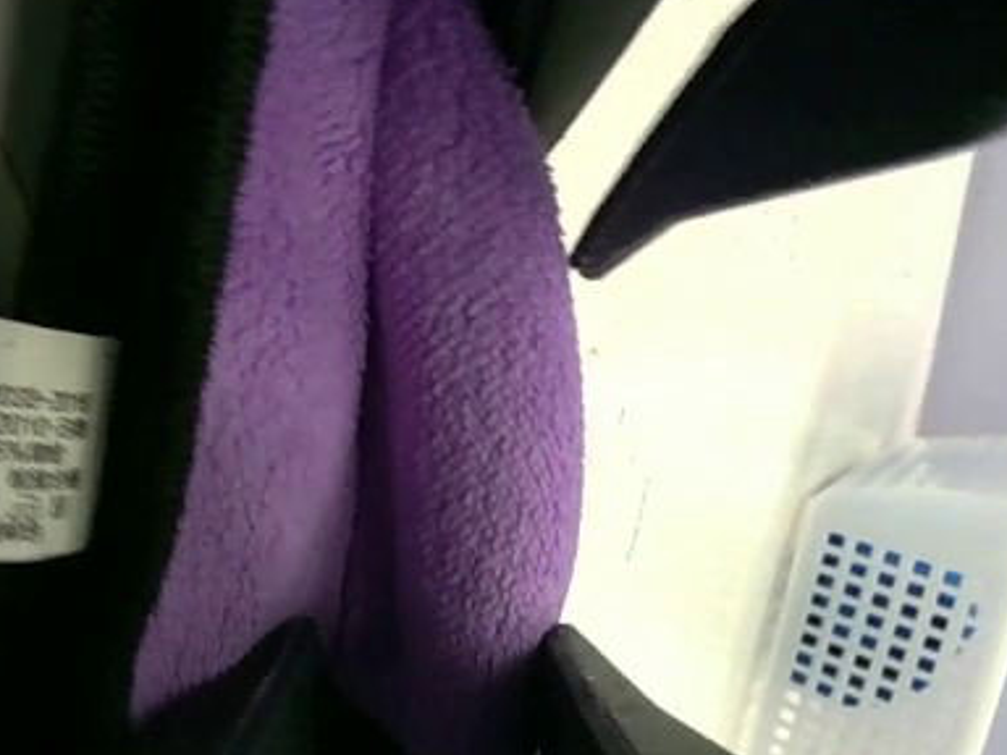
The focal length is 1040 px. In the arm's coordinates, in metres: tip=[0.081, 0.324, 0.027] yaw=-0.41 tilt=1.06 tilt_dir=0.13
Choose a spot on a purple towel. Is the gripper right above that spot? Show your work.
Purple towel: pixel (386, 475)
Spot straight below the gripper: (285, 602)
Gap right in the image ≈ -0.010 m (measured in the arm's xy plane; from this camera angle, the point appears right of the landing spot)
Gap up in the image ≈ 0.031 m
Image right, in the arm's axes = (cos(yaw), sin(yaw)) = (cos(-0.41), sin(-0.41)) = (0.917, -0.399)
Image up, in the arm's axes = (-sin(yaw), cos(yaw)) = (0.399, 0.917)
Move = gap right × image right + gap up × image up = -0.010 × (0.917, -0.399) + 0.031 × (0.399, 0.917) = (0.003, 0.032) m
Target = tip + move = (0.081, 0.324) + (0.003, 0.032) = (0.084, 0.356) m
Length of the move = √(0.003² + 0.032²) = 0.032 m
Lined up (within 0.02 m)? 0.032 ≥ 0.02, so no
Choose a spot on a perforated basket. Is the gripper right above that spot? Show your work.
Perforated basket: pixel (921, 549)
Spot straight below the gripper: (285, 602)
Gap right in the image ≈ 0.360 m
Gap up in the image ≈ -0.117 m (measured in the arm's xy plane; from this camera angle, the point appears above the landing spot)
Image right, in the arm's axes = (cos(yaw), sin(yaw)) = (cos(-0.41), sin(-0.41)) = (0.917, -0.399)
Image up, in the arm's axes = (-sin(yaw), cos(yaw)) = (0.399, 0.917)
Move = gap right × image right + gap up × image up = 0.360 × (0.917, -0.399) + (-0.117) × (0.399, 0.917) = (0.283, -0.251) m
Target = tip + move = (0.081, 0.324) + (0.283, -0.251) = (0.364, 0.073) m
Length of the move = √(0.283² + (-0.251)²) = 0.378 m
Lined up (within 0.02 m)? 0.378 ≥ 0.02, so no
